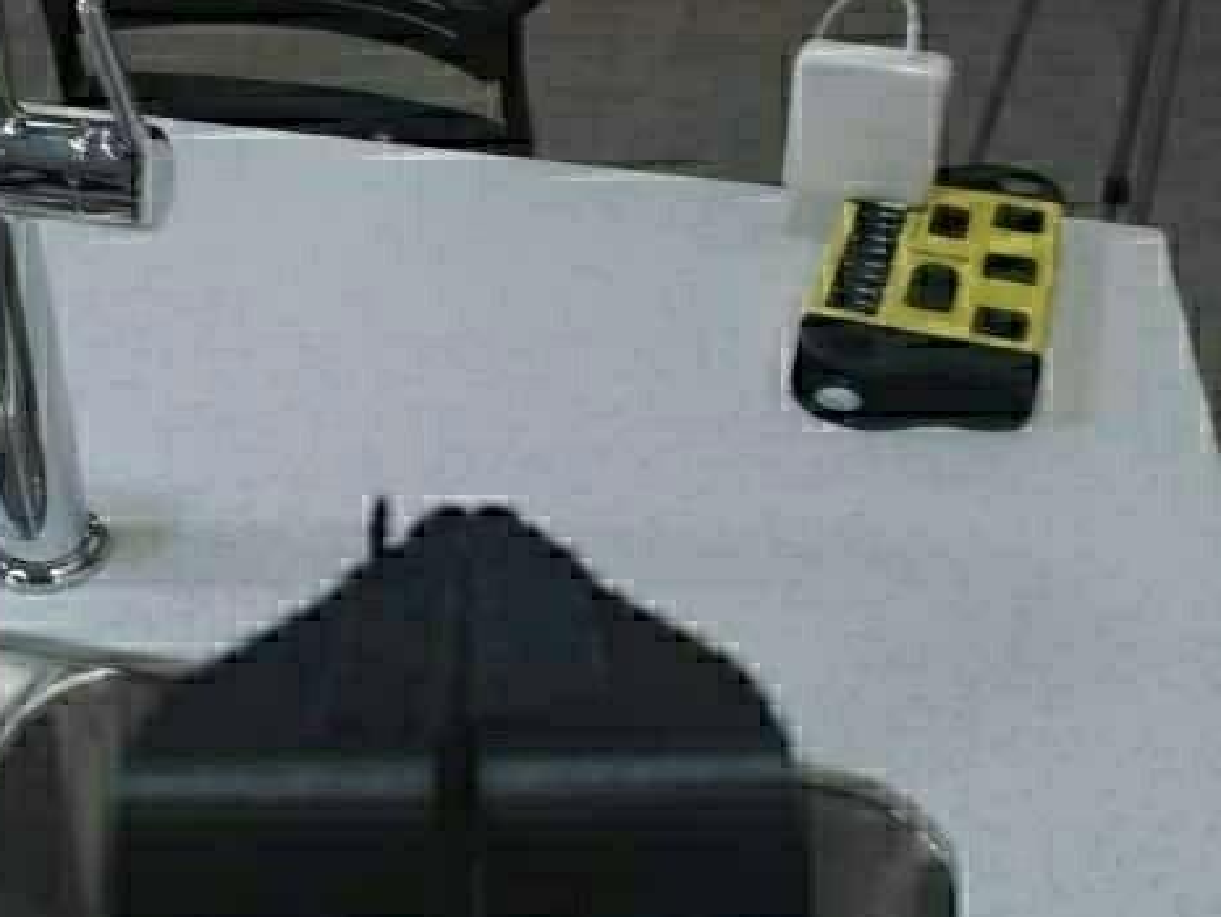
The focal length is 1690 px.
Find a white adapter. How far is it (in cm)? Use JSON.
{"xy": [865, 116], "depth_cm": 93.9}
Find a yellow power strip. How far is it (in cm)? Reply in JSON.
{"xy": [931, 307], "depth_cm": 84.1}
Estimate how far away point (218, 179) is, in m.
1.010
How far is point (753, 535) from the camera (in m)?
0.740
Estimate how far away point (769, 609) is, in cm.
69.9
